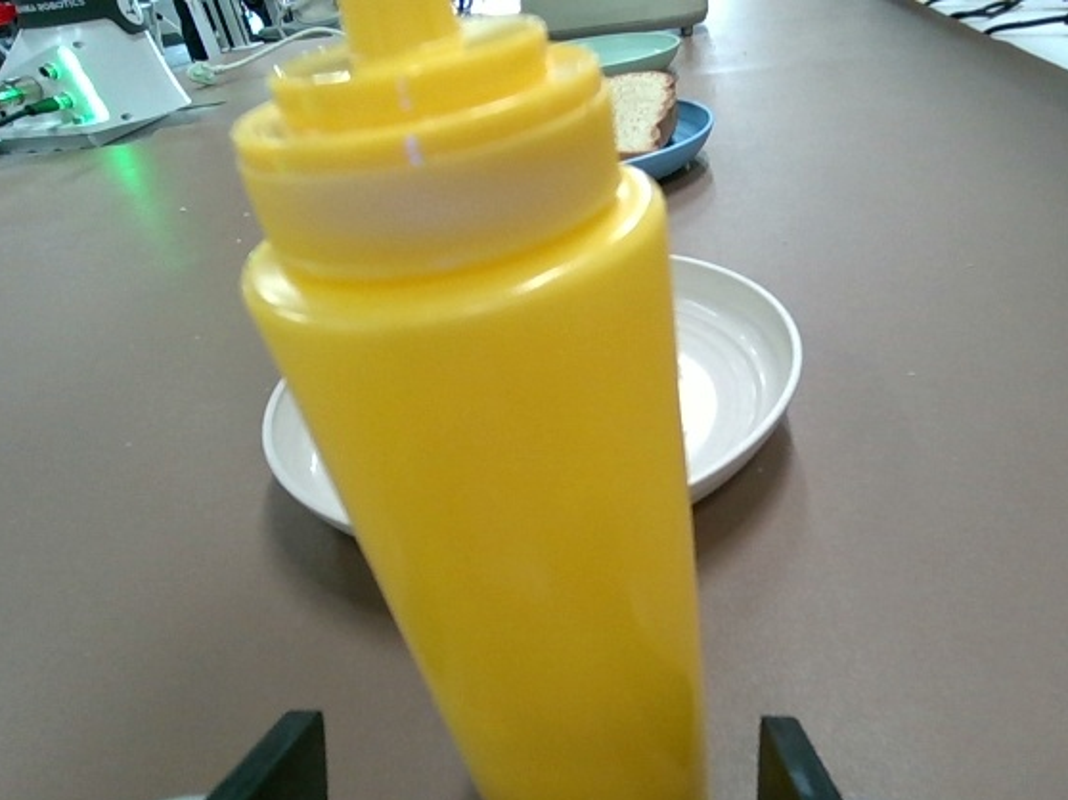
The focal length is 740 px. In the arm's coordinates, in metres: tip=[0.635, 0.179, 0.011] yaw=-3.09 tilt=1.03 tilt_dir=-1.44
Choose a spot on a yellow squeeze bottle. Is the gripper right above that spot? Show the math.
Yellow squeeze bottle: at (460, 301)
Going straight down, the gripper lands at: (549, 731)
Gap right in the image ≈ 0.013 m (measured in the arm's xy plane; from this camera angle, the point appears left of the landing spot)
Gap up in the image ≈ -0.031 m (measured in the arm's xy plane; from this camera angle, the point appears above the landing spot)
Image right, in the arm's axes = (cos(yaw), sin(yaw)) = (cos(-3.09), sin(-3.09)) = (-0.999, -0.052)
Image up, in the arm's axes = (-sin(yaw), cos(yaw)) = (0.052, -0.999)
Move = gap right × image right + gap up × image up = 0.013 × (-0.999, -0.052) + (-0.031) × (0.052, -0.999) = (-0.015, 0.030) m
Target = tip + move = (0.635, 0.179) + (-0.015, 0.030) = (0.620, 0.209) m
Distance to move = √((-0.015)² + 0.030²) = 0.034 m
Lined up (within 0.02 m)? 0.034 ≥ 0.02, so no
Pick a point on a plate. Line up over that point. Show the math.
Plate: at (739, 343)
Going straight down, the gripper lands at: (549, 731)
Gap right in the image ≈ 0.069 m
Gap up in the image ≈ 0.171 m
Image right, in the arm's axes = (cos(yaw), sin(yaw)) = (cos(-3.09), sin(-3.09)) = (-0.999, -0.052)
Image up, in the arm's axes = (-sin(yaw), cos(yaw)) = (0.052, -0.999)
Move = gap right × image right + gap up × image up = 0.069 × (-0.999, -0.052) + 0.171 × (0.052, -0.999) = (-0.060, -0.174) m
Target = tip + move = (0.635, 0.179) + (-0.060, -0.174) = (0.575, 0.005) m
Distance to move = √((-0.060)² + (-0.174)²) = 0.184 m
Lined up before moving (within 0.02 m)? 0.184 ≥ 0.02, so no
